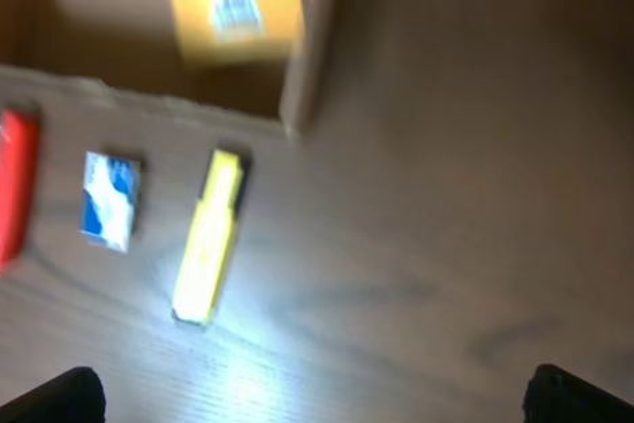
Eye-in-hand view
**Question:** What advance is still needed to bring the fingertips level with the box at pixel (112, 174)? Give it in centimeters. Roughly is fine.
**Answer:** about 19 cm

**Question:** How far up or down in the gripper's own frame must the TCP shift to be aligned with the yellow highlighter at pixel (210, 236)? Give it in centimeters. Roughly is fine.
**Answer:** 4 cm down

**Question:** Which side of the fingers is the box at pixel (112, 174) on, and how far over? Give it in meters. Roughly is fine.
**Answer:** 0.12 m to the left

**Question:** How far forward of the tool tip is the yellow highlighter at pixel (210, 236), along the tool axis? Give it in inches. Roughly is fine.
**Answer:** about 7 in

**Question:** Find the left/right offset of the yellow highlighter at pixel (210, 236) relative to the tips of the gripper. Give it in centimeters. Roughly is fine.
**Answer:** 6 cm to the left

